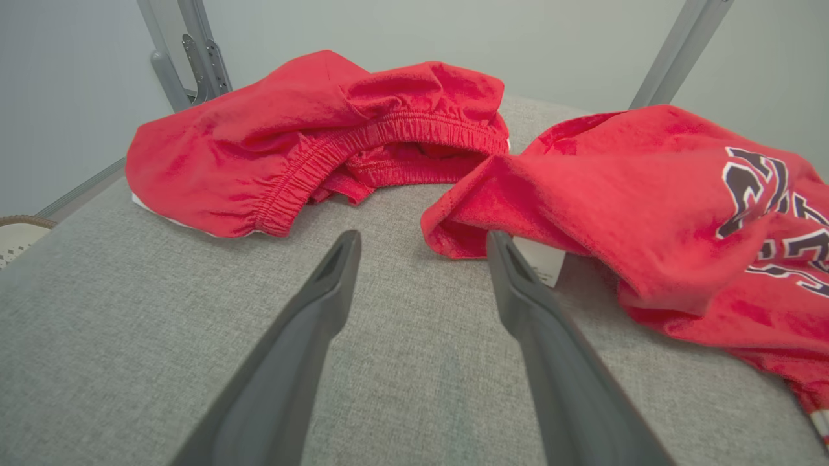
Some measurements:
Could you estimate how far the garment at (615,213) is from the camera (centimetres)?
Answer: 13.6 cm
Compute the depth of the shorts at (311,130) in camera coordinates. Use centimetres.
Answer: 18.5 cm
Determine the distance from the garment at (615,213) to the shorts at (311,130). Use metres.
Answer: 0.164 m
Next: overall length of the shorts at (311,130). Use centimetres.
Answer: 24.7 cm
